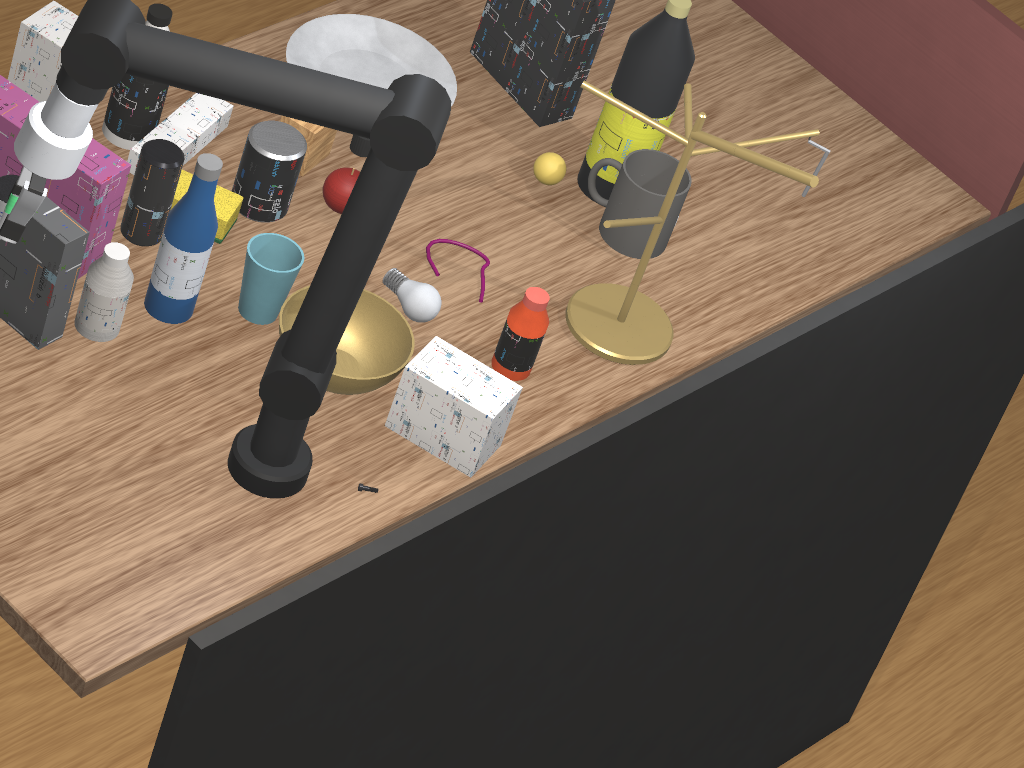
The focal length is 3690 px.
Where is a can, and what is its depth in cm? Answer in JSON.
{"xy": [269, 170], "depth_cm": 450.8}
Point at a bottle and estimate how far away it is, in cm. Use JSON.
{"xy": [105, 295], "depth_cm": 428.4}
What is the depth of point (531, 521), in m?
4.165
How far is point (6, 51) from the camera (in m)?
6.174
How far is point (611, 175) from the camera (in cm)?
474.6
